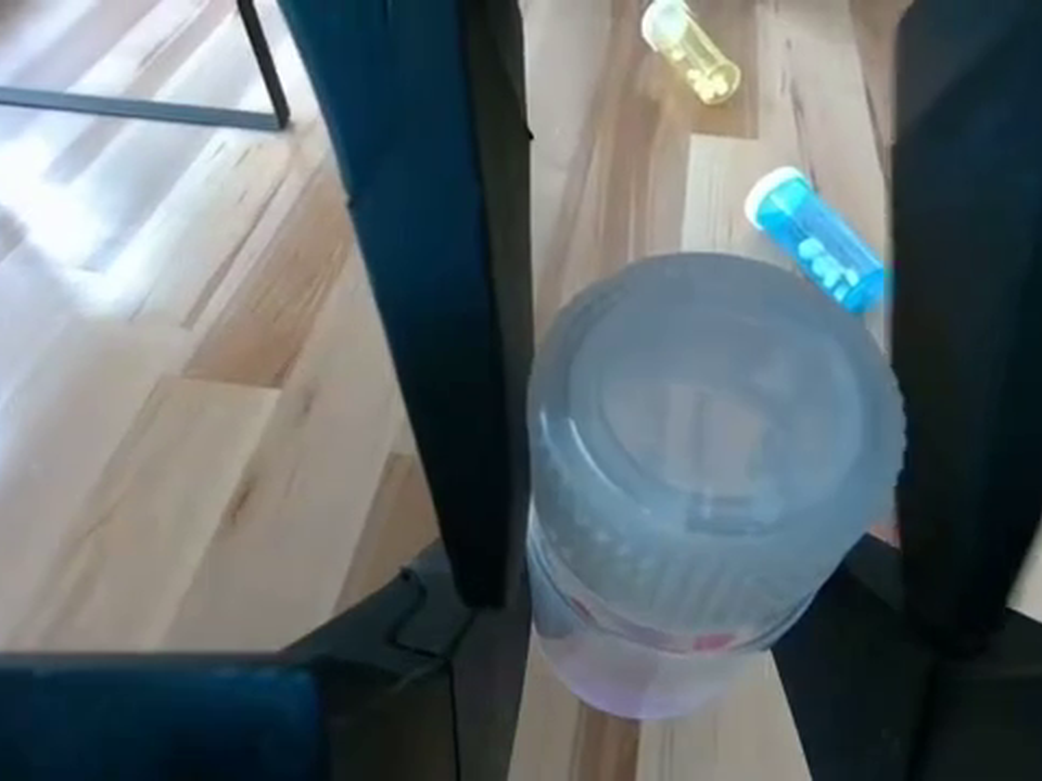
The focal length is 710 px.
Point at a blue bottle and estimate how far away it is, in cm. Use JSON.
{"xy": [802, 224], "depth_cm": 27.7}
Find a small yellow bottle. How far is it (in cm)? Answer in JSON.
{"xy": [671, 33], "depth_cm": 36.2}
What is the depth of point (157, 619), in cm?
19.6
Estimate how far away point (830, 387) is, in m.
0.070
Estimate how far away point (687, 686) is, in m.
0.093
